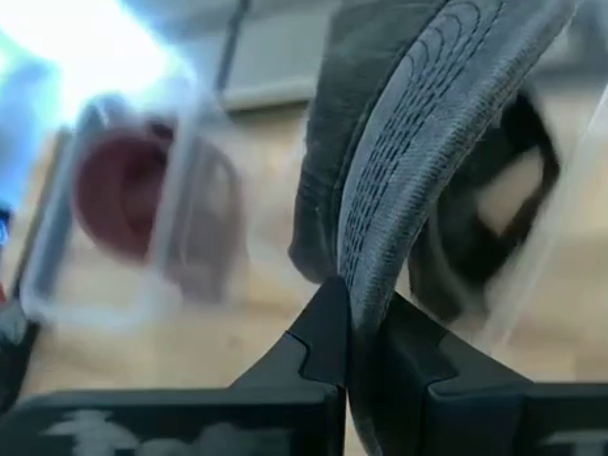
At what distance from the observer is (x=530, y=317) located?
0.34 meters

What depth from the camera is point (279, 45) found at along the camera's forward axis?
1694mm

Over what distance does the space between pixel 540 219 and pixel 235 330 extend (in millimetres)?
332

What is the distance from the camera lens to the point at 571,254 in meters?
0.34

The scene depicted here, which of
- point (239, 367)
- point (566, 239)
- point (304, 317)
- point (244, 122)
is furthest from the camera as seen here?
point (244, 122)

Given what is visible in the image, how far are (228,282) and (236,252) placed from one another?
0.120 ft

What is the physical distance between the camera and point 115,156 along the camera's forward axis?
15.89 inches

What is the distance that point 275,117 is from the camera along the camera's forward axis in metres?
0.55

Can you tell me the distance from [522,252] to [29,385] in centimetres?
68.1

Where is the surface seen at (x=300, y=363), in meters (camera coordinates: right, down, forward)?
(0.000, 0.020, 0.064)

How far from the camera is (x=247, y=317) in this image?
48.0cm

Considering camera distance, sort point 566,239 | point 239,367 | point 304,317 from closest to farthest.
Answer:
point 304,317
point 566,239
point 239,367

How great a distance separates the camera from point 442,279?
1.234 feet

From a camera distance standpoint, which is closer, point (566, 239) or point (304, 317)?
point (304, 317)

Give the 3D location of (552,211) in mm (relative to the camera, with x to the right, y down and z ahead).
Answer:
(214, -14, 357)

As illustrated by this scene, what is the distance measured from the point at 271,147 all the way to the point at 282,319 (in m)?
0.21

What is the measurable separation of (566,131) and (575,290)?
0.466 ft

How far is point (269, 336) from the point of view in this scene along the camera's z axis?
45.9cm

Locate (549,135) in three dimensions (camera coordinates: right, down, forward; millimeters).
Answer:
(222, -83, 374)

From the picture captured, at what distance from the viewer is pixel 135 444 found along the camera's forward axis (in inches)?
1.44

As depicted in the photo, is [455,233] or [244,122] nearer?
[455,233]

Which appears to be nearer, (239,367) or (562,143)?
(562,143)

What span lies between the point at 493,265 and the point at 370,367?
1.048 feet
